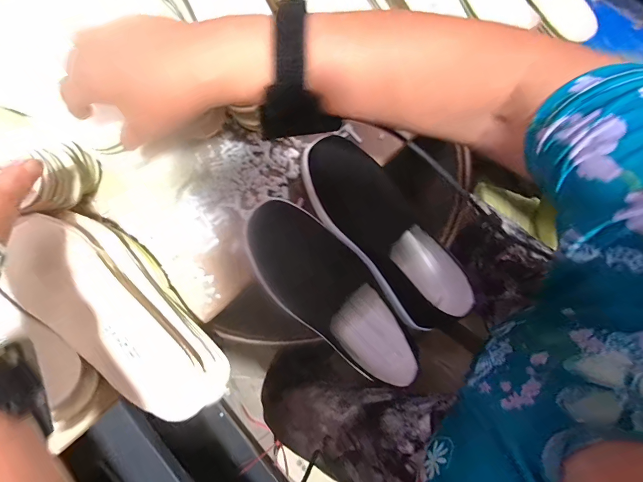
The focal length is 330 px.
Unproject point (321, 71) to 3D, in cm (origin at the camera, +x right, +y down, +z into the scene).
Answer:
(0.0, -10.1, 19.6)

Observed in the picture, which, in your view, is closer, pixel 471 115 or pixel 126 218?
pixel 471 115

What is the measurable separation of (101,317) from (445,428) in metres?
0.34

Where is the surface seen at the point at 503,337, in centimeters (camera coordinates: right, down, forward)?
(17.3, 9.2, 31.1)

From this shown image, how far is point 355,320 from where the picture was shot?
15.33 inches

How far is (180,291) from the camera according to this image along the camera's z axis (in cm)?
39.3

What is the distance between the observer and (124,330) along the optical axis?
1.023 feet

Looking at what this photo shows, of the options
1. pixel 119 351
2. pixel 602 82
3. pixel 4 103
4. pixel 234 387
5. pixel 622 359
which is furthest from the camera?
pixel 234 387

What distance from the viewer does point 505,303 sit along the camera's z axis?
48.7 centimetres

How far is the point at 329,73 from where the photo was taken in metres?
0.20

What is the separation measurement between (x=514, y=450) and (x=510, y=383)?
2.12 inches

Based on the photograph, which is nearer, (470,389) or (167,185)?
(470,389)

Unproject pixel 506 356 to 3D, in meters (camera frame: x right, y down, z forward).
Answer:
(0.166, 0.103, 0.292)

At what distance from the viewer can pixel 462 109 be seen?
0.709 feet

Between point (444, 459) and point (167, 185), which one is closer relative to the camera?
point (444, 459)

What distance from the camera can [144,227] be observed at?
403 mm

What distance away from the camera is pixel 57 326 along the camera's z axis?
0.982ft

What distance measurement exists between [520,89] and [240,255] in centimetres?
32.0

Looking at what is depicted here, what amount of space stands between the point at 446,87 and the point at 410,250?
0.23 m

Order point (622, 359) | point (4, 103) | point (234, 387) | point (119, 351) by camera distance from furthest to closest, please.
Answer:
point (234, 387) > point (4, 103) > point (119, 351) > point (622, 359)

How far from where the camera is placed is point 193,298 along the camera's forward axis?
39.1cm

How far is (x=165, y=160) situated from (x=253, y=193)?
12.2 cm

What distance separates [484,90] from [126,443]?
0.69 meters
